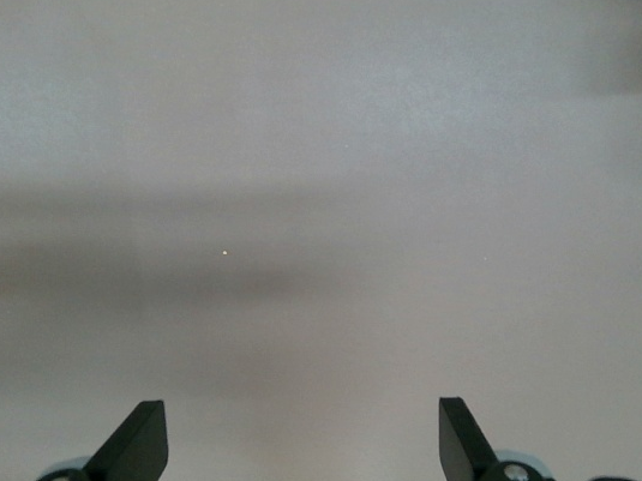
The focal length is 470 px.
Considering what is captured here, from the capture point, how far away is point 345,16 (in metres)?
0.496

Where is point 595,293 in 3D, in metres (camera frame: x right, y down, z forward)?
(0.328, 0.063, 0.542)

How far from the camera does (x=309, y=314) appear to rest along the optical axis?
57.1 cm

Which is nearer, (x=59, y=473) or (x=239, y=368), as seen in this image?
(x=59, y=473)

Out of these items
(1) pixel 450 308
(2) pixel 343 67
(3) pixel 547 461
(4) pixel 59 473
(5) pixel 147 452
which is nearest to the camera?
(4) pixel 59 473

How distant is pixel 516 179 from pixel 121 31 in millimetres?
471

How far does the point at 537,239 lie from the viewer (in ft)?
1.748

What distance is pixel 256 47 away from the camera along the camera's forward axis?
50.9 cm

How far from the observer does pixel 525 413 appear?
581mm

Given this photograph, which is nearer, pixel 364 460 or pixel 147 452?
pixel 147 452

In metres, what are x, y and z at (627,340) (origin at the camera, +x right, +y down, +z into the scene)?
(0.373, 0.122, 0.551)

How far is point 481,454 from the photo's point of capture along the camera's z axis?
0.115 metres

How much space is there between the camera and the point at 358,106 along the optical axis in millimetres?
515

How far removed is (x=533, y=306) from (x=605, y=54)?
11.49 inches

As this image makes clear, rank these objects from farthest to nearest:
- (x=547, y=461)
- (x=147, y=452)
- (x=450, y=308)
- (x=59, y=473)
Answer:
(x=547, y=461) > (x=450, y=308) > (x=147, y=452) > (x=59, y=473)

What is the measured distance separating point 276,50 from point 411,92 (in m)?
0.155

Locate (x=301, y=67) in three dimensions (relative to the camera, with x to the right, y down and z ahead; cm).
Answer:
(-2.1, -19.0, 51.0)

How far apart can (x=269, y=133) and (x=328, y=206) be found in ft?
0.350

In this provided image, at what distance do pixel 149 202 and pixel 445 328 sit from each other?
387mm

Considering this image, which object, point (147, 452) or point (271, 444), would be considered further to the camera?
point (271, 444)

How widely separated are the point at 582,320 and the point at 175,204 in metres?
0.507

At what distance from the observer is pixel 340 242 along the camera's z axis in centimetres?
54.9

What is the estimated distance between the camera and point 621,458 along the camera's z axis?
586 mm
